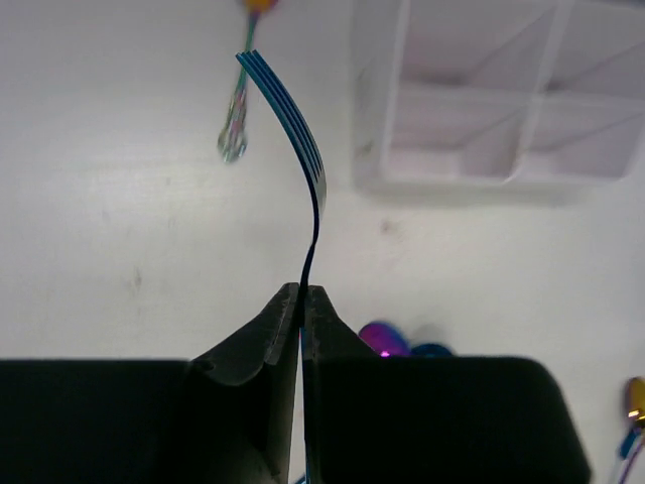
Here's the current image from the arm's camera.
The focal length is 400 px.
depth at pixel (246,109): 306 millimetres
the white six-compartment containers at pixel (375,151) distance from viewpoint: 273 millimetres
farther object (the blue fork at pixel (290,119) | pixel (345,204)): pixel (345,204)
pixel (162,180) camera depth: 291 millimetres
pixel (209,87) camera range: 301 millimetres
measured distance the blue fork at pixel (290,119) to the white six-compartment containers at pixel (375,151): 161 millimetres
